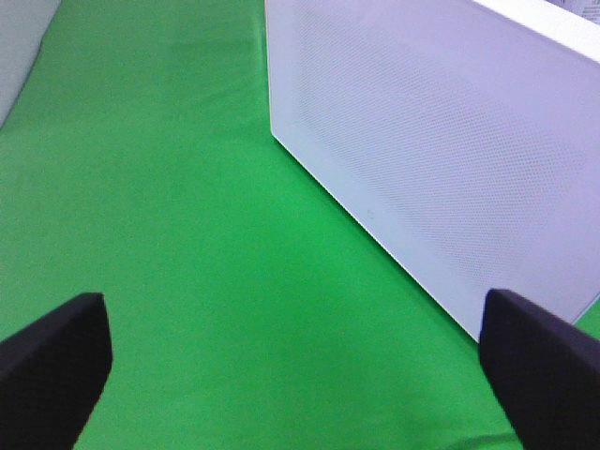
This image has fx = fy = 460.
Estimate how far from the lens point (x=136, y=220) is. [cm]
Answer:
46.0 cm from the camera.
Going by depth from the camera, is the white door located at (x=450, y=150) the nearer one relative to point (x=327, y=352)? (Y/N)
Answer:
Y.
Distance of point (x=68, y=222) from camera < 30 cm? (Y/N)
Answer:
N.
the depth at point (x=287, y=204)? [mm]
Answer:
Roughly 468 mm from the viewpoint.
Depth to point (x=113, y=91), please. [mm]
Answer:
Around 599 mm.
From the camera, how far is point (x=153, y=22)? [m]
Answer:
That's 0.709 m.
